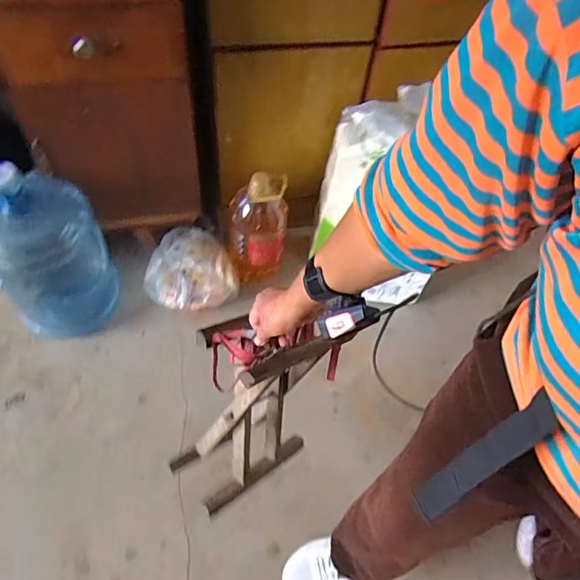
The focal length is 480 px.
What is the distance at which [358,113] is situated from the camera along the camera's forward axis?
1.01m

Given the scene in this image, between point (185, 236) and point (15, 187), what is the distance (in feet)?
1.42

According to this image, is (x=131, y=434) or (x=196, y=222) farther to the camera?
(x=196, y=222)

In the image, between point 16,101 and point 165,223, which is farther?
point 165,223

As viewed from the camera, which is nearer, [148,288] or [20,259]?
[20,259]

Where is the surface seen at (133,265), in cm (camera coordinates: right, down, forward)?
(-44.6, -6.9, 138.0)

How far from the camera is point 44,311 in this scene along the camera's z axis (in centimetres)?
117.6

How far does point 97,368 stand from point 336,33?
3.325ft

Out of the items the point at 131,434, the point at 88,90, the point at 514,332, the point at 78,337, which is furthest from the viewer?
the point at 78,337

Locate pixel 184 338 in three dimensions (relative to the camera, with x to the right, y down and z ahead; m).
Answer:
(-0.283, 0.130, 1.295)

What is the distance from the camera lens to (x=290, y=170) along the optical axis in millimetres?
1363

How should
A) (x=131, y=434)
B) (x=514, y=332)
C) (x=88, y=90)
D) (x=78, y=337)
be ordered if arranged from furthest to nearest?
1. (x=78, y=337)
2. (x=131, y=434)
3. (x=88, y=90)
4. (x=514, y=332)

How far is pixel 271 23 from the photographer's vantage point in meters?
0.99

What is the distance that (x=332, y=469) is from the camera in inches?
46.03

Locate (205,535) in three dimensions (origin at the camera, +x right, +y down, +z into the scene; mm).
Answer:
(-181, 527, 1040)

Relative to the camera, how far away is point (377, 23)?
1007mm

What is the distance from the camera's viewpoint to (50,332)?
125.8 centimetres

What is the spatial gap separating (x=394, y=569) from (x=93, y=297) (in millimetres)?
889

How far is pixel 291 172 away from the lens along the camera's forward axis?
4.495ft

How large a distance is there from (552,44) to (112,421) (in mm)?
1165

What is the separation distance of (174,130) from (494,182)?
1.08 metres

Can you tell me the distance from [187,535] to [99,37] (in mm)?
1017

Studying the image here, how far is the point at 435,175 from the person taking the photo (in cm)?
33.4
